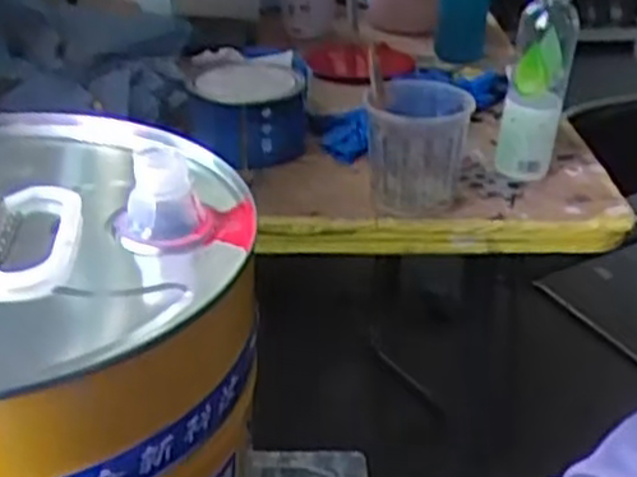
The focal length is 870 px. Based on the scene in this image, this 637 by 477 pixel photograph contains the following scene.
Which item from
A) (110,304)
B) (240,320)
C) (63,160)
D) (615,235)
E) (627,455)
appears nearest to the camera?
(627,455)

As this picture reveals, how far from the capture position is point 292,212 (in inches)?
35.30

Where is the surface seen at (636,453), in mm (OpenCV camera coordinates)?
(115, 78, 319)

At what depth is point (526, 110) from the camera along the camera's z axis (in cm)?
94.2

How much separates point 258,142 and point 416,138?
0.216 meters

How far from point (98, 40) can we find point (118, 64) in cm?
12.6

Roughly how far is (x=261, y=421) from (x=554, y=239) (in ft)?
4.264

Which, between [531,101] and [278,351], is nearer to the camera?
[531,101]

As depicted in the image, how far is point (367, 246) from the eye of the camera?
88.8cm

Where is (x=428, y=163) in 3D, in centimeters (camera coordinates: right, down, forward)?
(11.5, -7.8, 91.4)

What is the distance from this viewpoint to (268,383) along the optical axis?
2048 millimetres

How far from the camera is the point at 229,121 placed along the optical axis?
100.6 centimetres

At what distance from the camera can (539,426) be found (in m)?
2.039

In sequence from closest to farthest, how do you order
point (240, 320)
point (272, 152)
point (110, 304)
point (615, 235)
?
point (110, 304) → point (240, 320) → point (615, 235) → point (272, 152)

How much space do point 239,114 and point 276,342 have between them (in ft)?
3.694

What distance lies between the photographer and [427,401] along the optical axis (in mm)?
2089

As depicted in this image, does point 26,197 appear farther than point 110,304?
Yes

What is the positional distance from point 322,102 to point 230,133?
0.246m

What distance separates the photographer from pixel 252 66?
1073mm

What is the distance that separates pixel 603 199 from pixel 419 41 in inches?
24.34

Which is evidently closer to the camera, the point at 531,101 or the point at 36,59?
the point at 531,101

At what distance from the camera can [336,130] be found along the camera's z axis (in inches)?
42.64

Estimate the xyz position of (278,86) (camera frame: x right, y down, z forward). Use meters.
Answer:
(-0.047, -0.180, 1.027)
